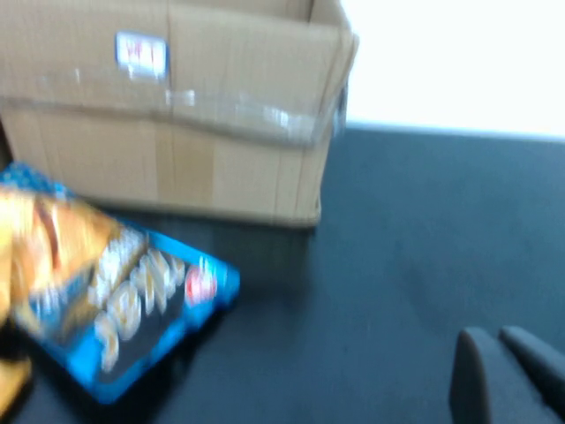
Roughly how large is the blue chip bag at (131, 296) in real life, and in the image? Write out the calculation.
Actual size ≈ 13.4 cm
Endpoints: (57, 359), (191, 247)
Apparent size = √((191 − 57)² + (359 − 247)²) = 175 px
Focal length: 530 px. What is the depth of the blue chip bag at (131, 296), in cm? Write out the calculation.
Distance = focal length × actual size / apparent size = 530 × 13.4 / 175 = 40.6 cm
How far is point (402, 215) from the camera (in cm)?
54.9
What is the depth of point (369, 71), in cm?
66.3
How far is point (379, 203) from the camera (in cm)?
56.0
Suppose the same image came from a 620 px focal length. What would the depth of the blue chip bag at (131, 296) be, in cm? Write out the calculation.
Distance = focal length × actual size / apparent size = 620 × 13.4 / 175 = 47.5 cm
